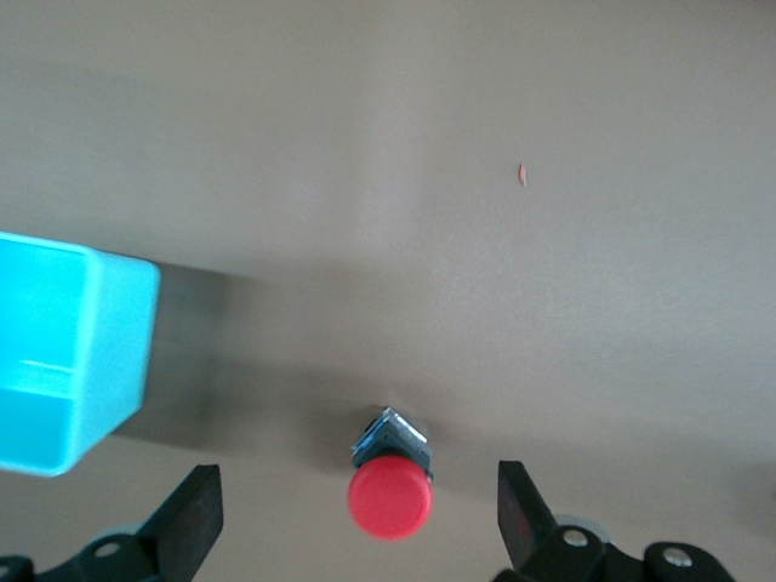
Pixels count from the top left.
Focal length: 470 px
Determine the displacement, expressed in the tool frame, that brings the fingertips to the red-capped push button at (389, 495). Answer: The gripper should go 9 mm to the right, 29 mm down and 41 mm forward.
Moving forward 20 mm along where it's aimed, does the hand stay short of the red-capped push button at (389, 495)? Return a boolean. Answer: True
